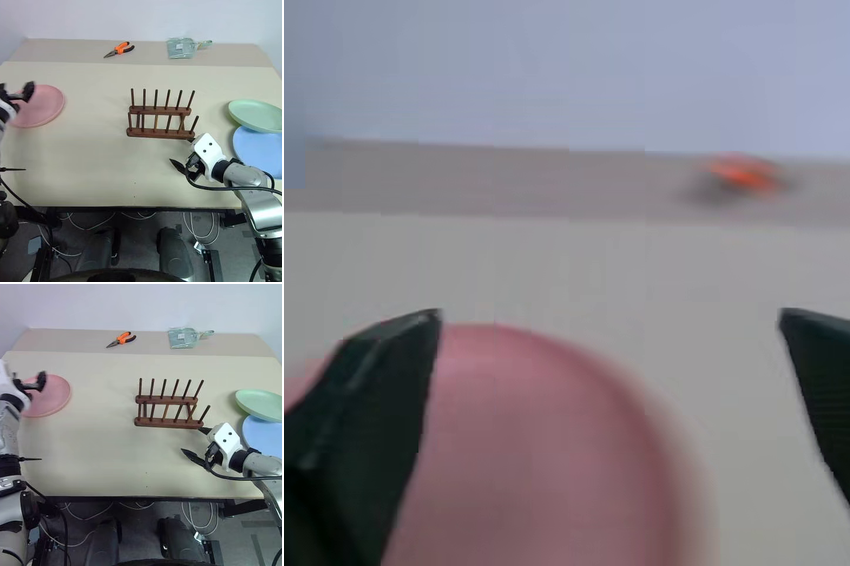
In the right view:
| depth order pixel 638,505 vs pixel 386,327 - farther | pixel 638,505 |
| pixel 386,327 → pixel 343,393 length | 2.2 cm |
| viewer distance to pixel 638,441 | 22.4 cm |
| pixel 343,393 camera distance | 6.3 cm |
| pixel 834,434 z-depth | 8.1 cm |
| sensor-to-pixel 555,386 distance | 25.7 cm |
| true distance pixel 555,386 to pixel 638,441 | 5.6 cm |
